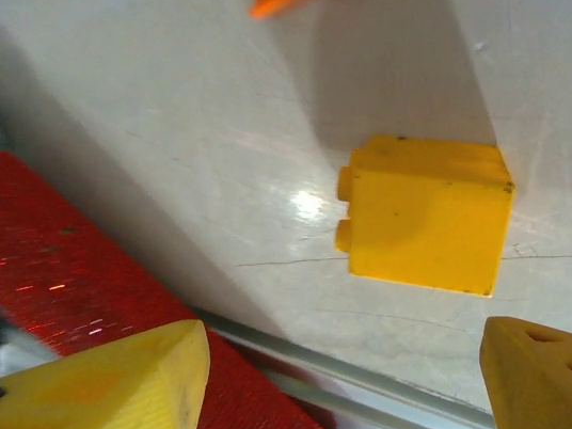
Operator: I'd like to know the width of the yellow brick seen at (430, 201). Use centimeters. A rough figure will do.
Robot: Approximately 4 centimeters.
Operator: depth of the yellow brick seen at (430, 201)
Use centimeters. A rough figure will do.
Robot: That's 10 centimeters.
